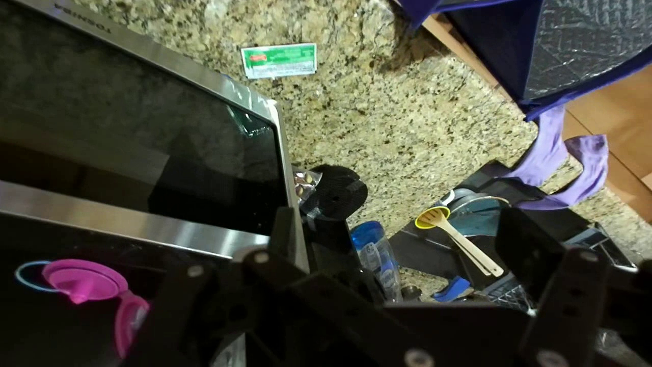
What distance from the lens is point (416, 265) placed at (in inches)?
40.19

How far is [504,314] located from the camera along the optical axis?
0.09m

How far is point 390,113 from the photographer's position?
1.896ft

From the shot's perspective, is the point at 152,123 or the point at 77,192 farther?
the point at 152,123

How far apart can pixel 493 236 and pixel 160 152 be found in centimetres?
97.2

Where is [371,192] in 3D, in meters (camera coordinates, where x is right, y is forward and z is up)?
(0.081, 0.703, -0.015)

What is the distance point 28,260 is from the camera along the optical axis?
0.792 ft

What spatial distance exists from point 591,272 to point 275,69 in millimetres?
439

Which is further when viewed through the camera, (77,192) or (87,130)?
(87,130)

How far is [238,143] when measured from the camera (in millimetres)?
398

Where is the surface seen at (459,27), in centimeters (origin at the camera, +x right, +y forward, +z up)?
(17.2, 49.1, 20.6)

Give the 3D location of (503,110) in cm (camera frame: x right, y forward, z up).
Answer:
(29.1, 62.2, 12.2)

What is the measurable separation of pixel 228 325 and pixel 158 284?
203mm

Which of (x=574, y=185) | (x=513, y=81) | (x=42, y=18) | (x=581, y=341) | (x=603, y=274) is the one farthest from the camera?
(x=574, y=185)

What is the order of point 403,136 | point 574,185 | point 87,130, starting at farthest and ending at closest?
point 574,185 → point 403,136 → point 87,130

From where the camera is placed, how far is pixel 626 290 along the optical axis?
0.11m

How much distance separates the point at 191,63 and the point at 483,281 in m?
1.03

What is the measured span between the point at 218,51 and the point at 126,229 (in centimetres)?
28.1

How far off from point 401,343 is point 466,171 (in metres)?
0.69

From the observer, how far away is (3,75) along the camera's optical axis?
0.28 m

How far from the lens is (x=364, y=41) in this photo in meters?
0.48

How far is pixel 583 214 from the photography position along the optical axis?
93.4cm

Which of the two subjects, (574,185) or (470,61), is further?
(574,185)
